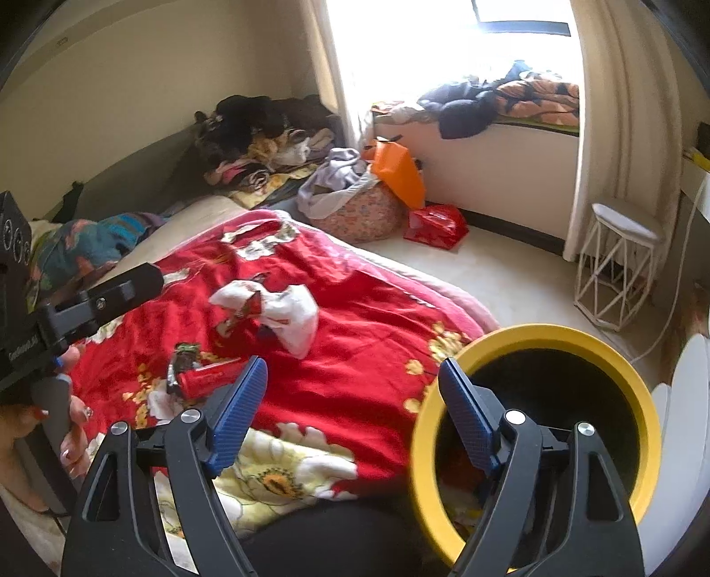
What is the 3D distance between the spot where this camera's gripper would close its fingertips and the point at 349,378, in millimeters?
153

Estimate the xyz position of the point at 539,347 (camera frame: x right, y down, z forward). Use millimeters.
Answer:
(205, 62, 244)

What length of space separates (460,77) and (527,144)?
655 millimetres

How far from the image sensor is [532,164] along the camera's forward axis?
1010 millimetres

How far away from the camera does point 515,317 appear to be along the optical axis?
92.3cm

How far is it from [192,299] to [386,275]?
0.352 meters

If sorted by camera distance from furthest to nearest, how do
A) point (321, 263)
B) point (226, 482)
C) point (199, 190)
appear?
point (199, 190), point (321, 263), point (226, 482)

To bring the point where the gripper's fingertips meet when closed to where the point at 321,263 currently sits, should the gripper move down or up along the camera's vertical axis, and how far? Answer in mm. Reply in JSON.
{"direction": "up", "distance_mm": 80}

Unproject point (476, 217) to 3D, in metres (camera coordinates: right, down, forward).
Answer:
(0.741, -0.439, 1.475)

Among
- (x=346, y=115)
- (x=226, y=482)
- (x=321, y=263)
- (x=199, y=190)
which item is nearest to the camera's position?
(x=226, y=482)

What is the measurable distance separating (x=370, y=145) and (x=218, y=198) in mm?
1007

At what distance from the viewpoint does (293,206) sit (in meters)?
1.661

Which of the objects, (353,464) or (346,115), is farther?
(346,115)

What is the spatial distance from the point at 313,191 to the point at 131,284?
1528 millimetres

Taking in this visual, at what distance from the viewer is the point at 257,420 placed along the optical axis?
0.245 meters

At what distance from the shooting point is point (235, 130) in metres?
1.418

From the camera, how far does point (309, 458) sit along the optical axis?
203mm

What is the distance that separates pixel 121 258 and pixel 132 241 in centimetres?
12.5

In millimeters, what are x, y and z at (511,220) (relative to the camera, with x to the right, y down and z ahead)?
(879, -392, 1295)

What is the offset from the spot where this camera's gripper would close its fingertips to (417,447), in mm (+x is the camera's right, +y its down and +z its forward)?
(48, 82, 49)

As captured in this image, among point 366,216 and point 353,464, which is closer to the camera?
point 353,464

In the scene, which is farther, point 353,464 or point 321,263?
point 321,263

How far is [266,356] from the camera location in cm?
32.3

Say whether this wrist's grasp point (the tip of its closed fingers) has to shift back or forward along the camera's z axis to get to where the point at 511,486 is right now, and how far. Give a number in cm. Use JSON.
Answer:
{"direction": "back", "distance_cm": 8.4}

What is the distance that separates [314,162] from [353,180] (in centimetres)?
45.3

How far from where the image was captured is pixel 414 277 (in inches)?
16.16

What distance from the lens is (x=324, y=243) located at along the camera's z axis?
0.499 meters
